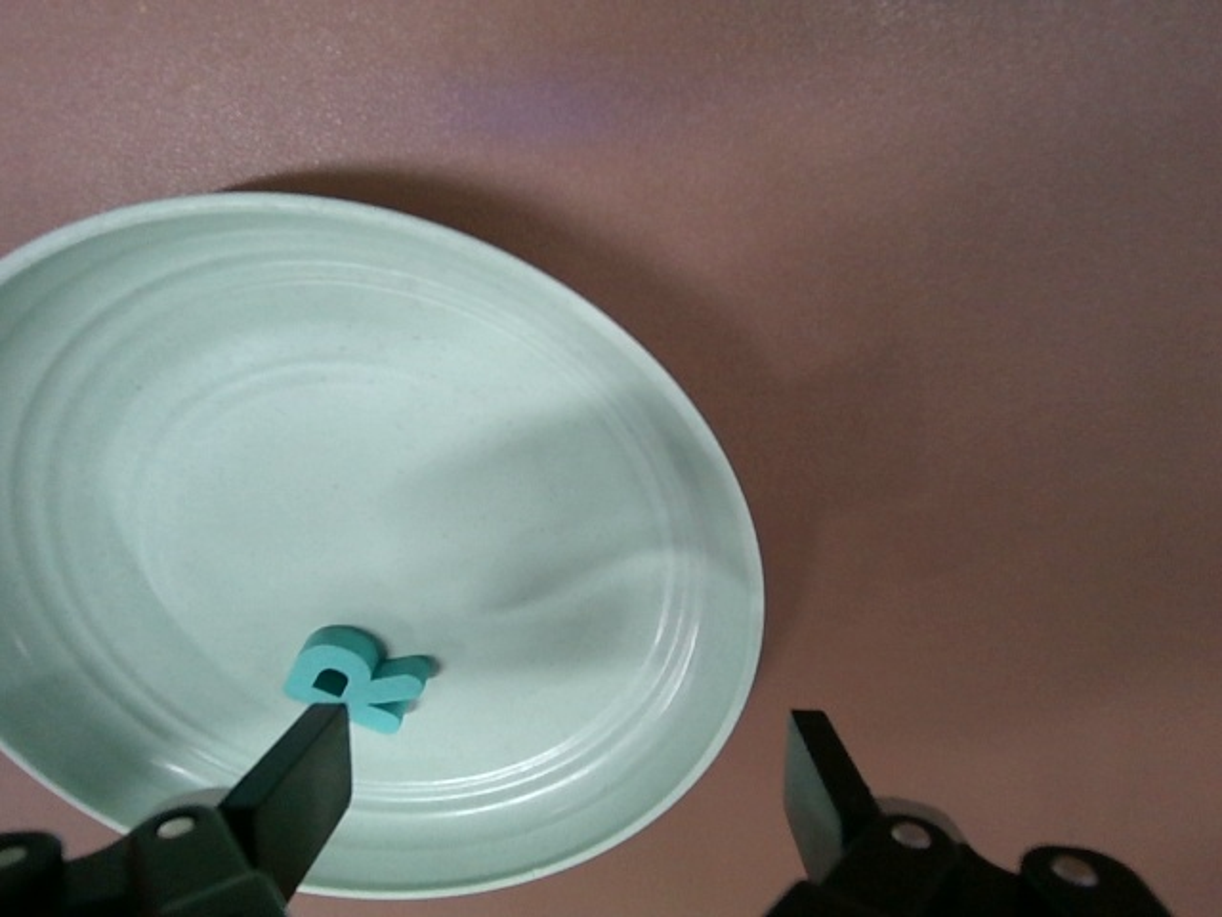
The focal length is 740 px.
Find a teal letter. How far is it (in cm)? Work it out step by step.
Location: (346, 682)
Edges: (299, 652), (417, 700)
Apparent size = √((417 − 299)² + (700 − 652)²) = 127 px
True size ≈ 3.4 cm
Distance from the camera = focal length × true size ÷ apparent size = 740 × 3.4 ÷ 127 = 19.8 cm
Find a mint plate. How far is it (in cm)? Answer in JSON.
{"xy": [172, 383], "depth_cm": 16.9}
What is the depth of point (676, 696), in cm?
20.1
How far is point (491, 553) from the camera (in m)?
0.191
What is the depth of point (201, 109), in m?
0.148
